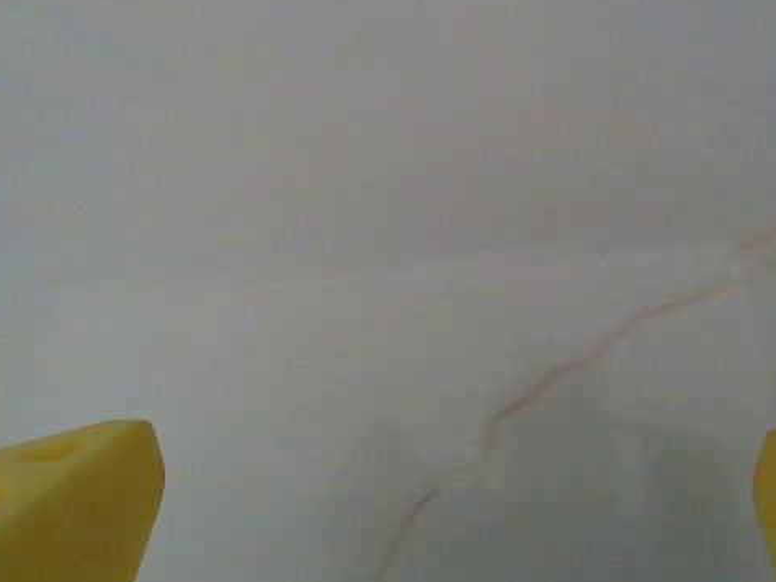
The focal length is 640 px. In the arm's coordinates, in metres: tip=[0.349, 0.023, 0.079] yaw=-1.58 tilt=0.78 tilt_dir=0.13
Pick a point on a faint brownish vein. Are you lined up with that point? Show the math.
Faint brownish vein: pixel (633, 327)
Where the gripper would land if lowered vertically: (490, 447)
Offset right in the image ≈ 0.035 m
Offset up in the image ≈ 0.028 m
Image right, in the arm's axes = (cos(yaw), sin(yaw)) = (cos(-1.58), sin(-1.58)) = (-0.009, -1.000)
Image up, in the arm's axes = (-sin(yaw), cos(yaw)) = (1.000, -0.009)
Move = offset right × image right + offset up × image up = 0.035 × (-0.009, -1.000) + 0.028 × (1.000, -0.009) = (0.028, -0.035) m
Goal = tip + move = (0.349, 0.023) + (0.028, -0.035) = (0.377, -0.012) m
Distance to move = √(0.028² + (-0.035)²) = 0.045 m
Lined up (within 0.02 m)? 0.045 ≥ 0.02, so no
